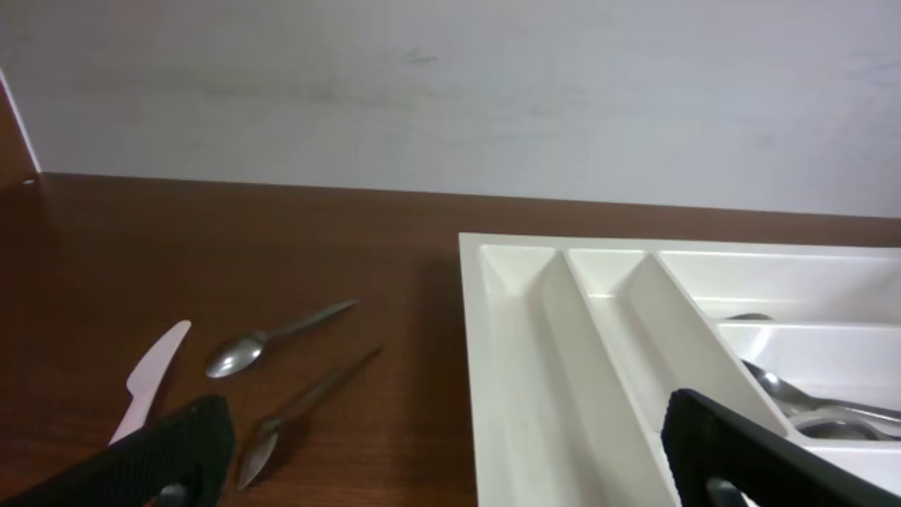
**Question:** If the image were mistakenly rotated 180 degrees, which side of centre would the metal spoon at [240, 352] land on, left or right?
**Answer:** Right

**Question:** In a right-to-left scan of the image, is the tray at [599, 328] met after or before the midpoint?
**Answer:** Before

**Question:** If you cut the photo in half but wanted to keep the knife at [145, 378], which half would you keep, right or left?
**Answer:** Left

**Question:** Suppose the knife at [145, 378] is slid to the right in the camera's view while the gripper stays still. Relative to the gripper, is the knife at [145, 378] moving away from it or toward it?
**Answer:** Toward it

